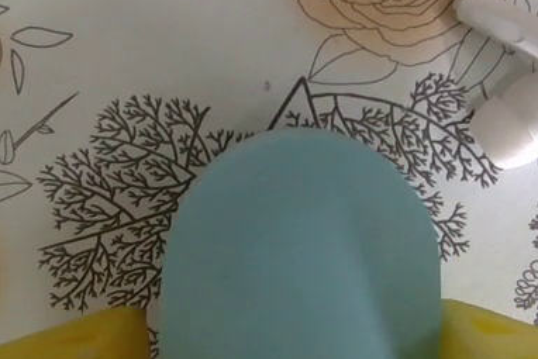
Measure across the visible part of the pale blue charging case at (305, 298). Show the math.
Physical size ≈ 4.0 cm
Endpoints: (162, 298), (440, 298)
Apparent size = 440 − 162 = 278 px
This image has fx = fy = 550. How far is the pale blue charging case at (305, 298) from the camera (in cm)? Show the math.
Depth = focal length × physical size / apparent size = 550 × 4.0 / 278 = 7.9 cm
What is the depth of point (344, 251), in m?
0.075
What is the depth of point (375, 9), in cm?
9.8
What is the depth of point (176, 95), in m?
0.099
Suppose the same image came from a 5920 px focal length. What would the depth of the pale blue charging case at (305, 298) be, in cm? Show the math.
Depth = focal length × physical size / apparent size = 5920 × 4.0 / 278 = 85.2 cm
